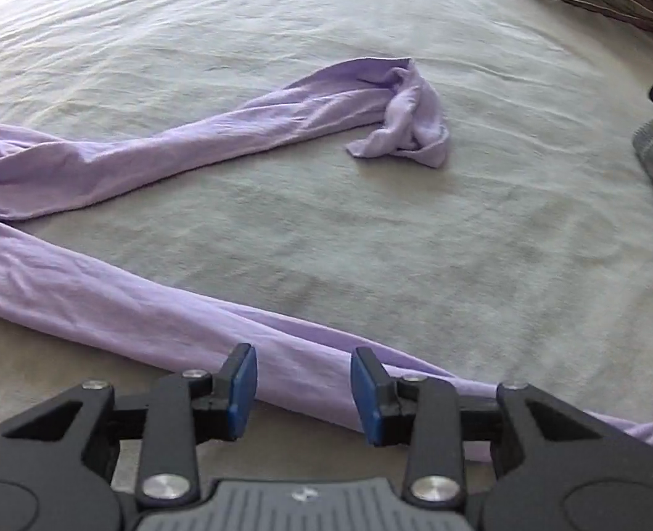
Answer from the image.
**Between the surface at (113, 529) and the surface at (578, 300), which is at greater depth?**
the surface at (578, 300)

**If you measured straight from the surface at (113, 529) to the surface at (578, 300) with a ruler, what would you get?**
around 26.2 centimetres

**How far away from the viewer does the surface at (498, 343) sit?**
around 21.8 centimetres

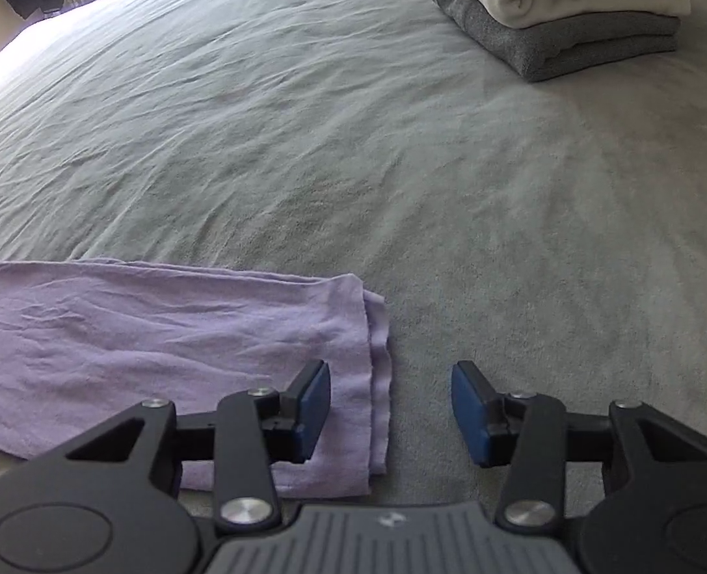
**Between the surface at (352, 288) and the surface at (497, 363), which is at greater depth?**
the surface at (352, 288)

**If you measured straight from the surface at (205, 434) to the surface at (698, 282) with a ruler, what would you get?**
around 18.4 centimetres

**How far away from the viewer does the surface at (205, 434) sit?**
around 8.8 centimetres

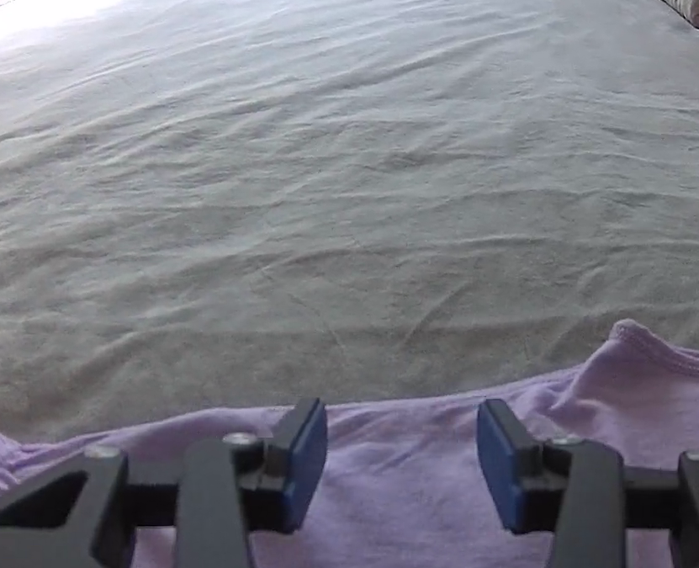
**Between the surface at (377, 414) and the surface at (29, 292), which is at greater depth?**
the surface at (29, 292)

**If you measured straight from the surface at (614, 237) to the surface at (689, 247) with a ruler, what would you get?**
around 4.2 centimetres

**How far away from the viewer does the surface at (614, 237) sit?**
around 30.3 centimetres

